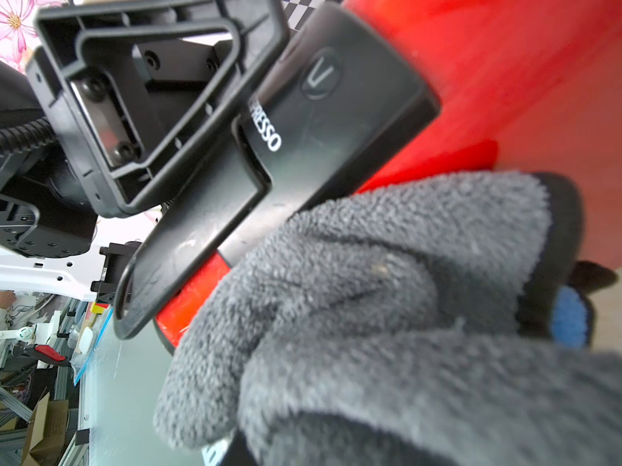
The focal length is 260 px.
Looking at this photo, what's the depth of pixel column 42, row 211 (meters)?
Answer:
0.151 meters
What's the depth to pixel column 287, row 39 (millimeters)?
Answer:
62 millimeters
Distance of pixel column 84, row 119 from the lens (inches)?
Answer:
2.8 inches
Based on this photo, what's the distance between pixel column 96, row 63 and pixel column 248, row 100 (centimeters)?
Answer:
4.6 centimeters
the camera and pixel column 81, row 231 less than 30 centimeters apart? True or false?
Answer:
true
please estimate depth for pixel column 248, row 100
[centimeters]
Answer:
7.3 centimeters
